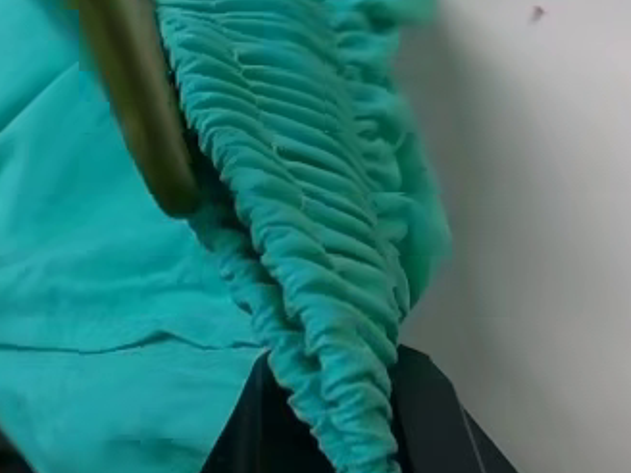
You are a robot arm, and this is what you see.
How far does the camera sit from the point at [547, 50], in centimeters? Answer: I'd estimate 21.1 cm.
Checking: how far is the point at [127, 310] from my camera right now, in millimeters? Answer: Looks like 135 mm.
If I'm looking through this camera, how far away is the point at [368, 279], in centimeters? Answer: 8.0 cm.
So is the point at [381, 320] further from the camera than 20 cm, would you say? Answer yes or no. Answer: no
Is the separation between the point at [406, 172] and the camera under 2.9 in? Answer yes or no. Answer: no
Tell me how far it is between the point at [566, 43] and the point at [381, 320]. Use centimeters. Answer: approx 15.7 cm
